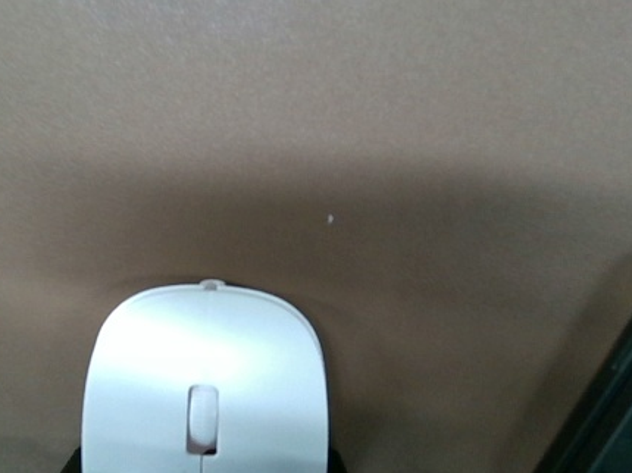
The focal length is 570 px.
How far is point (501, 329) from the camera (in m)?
0.140
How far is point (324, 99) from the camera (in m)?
0.126
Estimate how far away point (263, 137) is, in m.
0.129
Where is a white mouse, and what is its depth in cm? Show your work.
Position in the image: (206, 417)
Edges: (81, 444), (327, 444)
Span in pixels = 327 - 81 = 246 px
Physical span ≈ 5.9 cm
Depth = focal length · physical span / span in pixels = 570 · 5.9 / 246 = 13.7 cm
